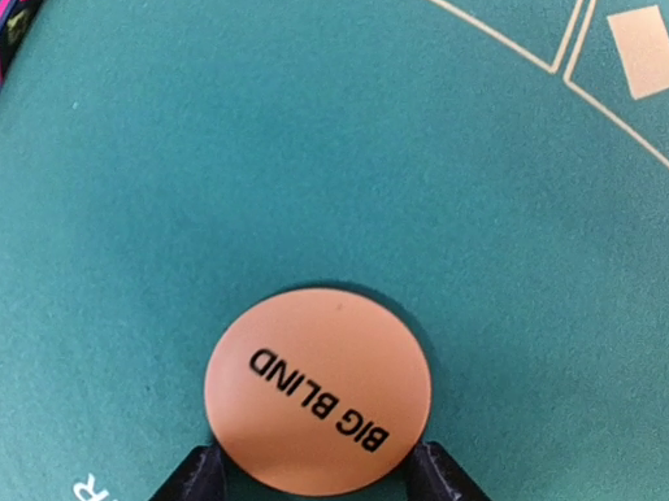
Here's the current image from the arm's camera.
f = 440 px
Q1. What's the range from the camera to pixel x=517, y=422 (cm)? Reply in plain English.
A1. Around 9.6cm.

Q2. Pixel x=147, y=453 — depth (cm)? Reply in plain English.
A2. That's 9.3cm.

Q3. I'm checking: pixel x=265, y=247 further than 16cm from the camera?
A3. no

Q4. How far is pixel x=603, y=162 from where the picture was taken (cm)? Reply in plain English.
A4. Roughly 9.4cm from the viewpoint.

Q5. What's the z-distance of pixel x=155, y=418 from the camera (cm)? Reply in plain English.
A5. Estimated at 9.3cm.

Q6. How far is it from pixel x=147, y=453 over to pixel x=517, y=422 (cm)? Reply in plain English.
A6. Approximately 9.0cm.

